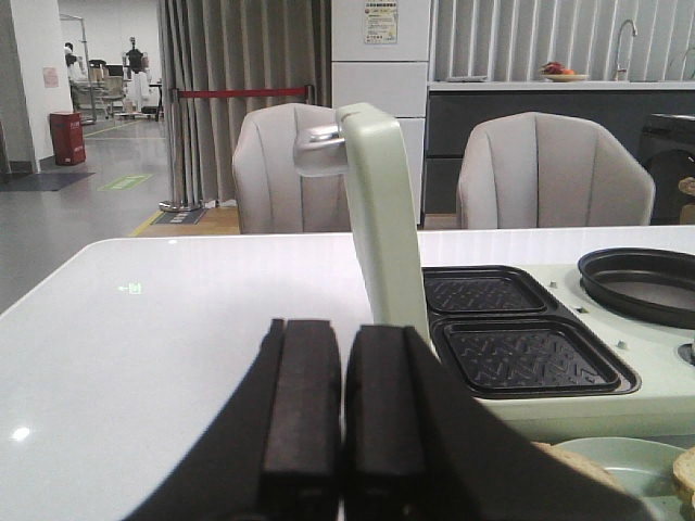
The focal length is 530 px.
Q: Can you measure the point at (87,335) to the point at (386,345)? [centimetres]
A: 55.1cm
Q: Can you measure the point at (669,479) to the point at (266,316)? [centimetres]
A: 40.8cm
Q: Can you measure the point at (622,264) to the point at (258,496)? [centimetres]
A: 61.1cm
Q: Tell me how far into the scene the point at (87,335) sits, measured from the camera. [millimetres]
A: 569mm
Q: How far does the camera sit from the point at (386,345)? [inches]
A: 4.1in
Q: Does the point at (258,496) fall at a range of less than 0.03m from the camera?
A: No
